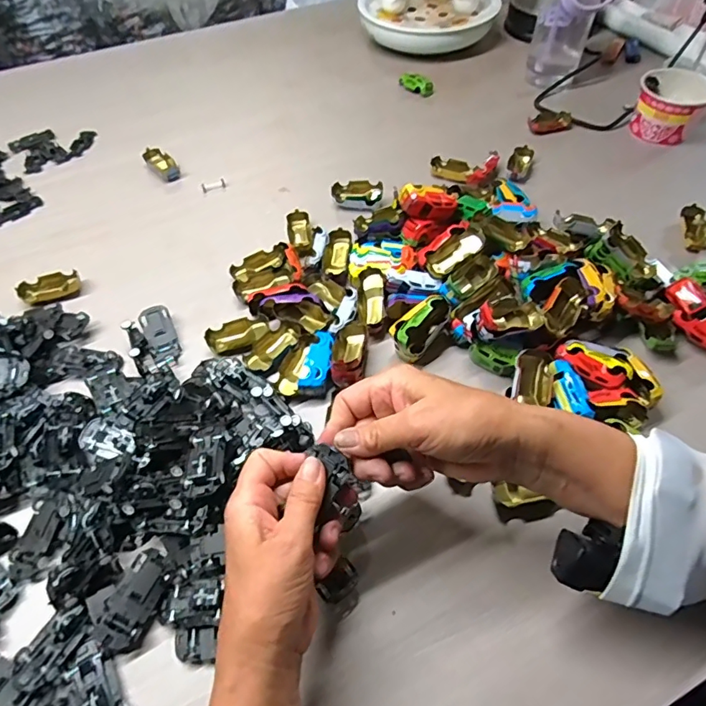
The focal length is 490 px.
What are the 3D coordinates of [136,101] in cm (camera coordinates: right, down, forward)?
(-36.5, -42.3, 82.2)

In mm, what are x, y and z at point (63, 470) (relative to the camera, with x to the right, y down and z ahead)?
(-247, 100, 416)

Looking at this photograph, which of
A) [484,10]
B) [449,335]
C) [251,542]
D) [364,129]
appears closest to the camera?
[251,542]

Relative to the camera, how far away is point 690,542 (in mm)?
299

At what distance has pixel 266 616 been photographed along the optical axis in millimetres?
264

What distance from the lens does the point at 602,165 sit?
26.31 inches

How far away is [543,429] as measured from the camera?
11.73 inches

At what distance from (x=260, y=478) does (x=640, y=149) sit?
70.0 cm

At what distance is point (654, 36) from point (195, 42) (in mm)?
828

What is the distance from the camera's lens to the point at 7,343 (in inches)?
19.20

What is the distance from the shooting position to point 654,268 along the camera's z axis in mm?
504

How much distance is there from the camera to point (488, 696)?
321mm

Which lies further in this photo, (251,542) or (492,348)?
(492,348)

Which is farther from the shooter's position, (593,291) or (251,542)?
(593,291)

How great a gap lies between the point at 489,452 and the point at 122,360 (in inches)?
14.72

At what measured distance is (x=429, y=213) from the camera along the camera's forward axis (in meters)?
0.54

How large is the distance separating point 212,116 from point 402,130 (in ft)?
1.05

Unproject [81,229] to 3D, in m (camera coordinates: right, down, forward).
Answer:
(-0.343, -0.156, 0.617)

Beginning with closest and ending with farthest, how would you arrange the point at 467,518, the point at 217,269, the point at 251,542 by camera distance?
the point at 251,542, the point at 467,518, the point at 217,269

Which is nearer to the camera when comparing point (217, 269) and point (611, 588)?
point (611, 588)

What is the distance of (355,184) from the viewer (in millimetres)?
629

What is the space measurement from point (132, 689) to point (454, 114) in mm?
785

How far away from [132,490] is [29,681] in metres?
0.13
